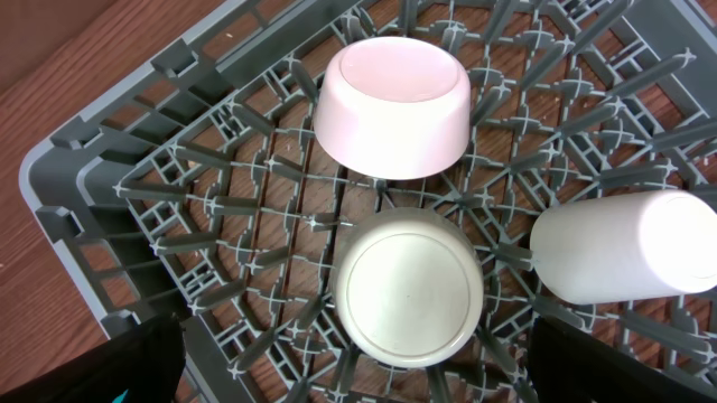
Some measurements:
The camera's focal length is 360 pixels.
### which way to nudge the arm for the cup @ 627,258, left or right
right

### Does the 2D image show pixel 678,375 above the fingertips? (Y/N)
N

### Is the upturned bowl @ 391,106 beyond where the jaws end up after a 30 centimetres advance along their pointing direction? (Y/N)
N

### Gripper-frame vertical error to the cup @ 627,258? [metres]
down: 0.040 metres

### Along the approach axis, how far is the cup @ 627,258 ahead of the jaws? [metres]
approx. 0.097 metres

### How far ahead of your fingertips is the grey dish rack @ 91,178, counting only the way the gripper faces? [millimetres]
approx. 214 millimetres

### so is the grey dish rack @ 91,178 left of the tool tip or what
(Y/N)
Y

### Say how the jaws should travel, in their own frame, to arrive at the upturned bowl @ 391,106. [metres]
right: 0.021 metres, up: 0.031 metres, forward: 0.150 metres

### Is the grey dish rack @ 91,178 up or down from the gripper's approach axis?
down

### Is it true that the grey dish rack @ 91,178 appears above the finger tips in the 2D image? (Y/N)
Y

